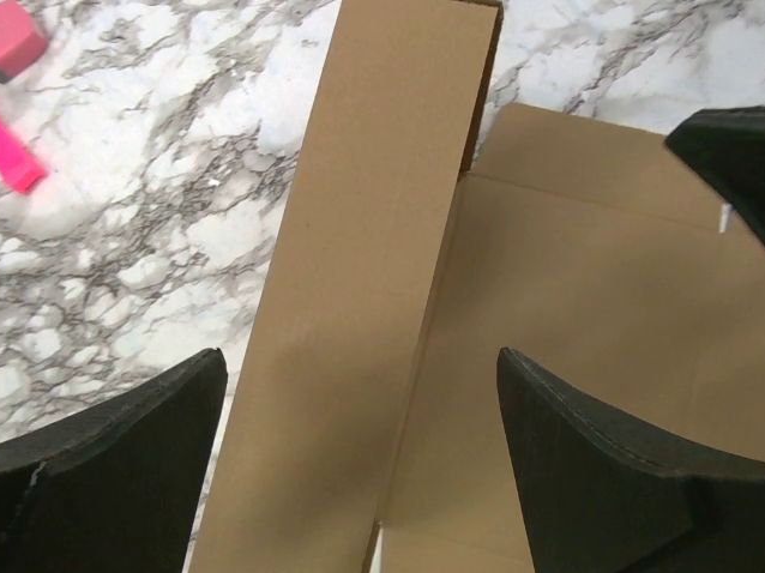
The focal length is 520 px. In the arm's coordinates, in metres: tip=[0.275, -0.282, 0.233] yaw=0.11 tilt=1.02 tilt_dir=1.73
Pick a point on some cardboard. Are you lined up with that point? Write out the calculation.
Cardboard: pixel (554, 254)
Where the gripper would land, going straight down: (371, 361)
Offset right in the image ≈ 0.112 m
Offset up in the image ≈ 0.077 m
Image right, in the arm's axes = (cos(yaw), sin(yaw)) = (cos(0.11), sin(0.11)) = (0.994, 0.110)
Image up, in the arm's axes = (-sin(yaw), cos(yaw)) = (-0.110, 0.994)
Move = offset right × image right + offset up × image up = 0.112 × (0.994, 0.110) + 0.077 × (-0.110, 0.994) = (0.103, 0.089) m
Goal = tip + move = (0.275, -0.282) + (0.103, 0.089) = (0.378, -0.193) m
Length of the move = √(0.103² + 0.089²) = 0.136 m
Lined up (within 0.02 m)? 0.136 ≥ 0.02, so no
